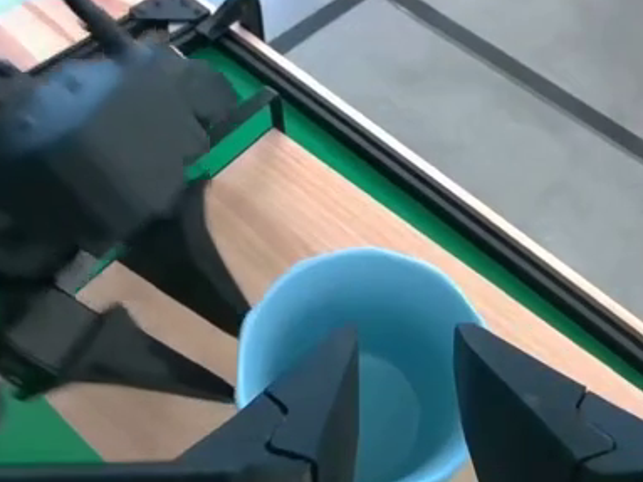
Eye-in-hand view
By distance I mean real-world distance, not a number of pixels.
Point [277, 7] and point [613, 209] are 4.0 feet apart.
From the viewpoint of this photo, point [2, 121] is 0.5 feet away.
Measured from the camera, point [613, 209] is 4.6 feet away.
Of point [496, 188] and point [277, 7], the one with the larger depth is point [277, 7].
The actual distance between point [603, 299] and point [318, 450] is close to 1.5 feet.
Looking at point [318, 450] and point [603, 299], the camera sits closer to point [318, 450].
In camera coordinates, point [544, 128] has a depth of 5.1 feet.
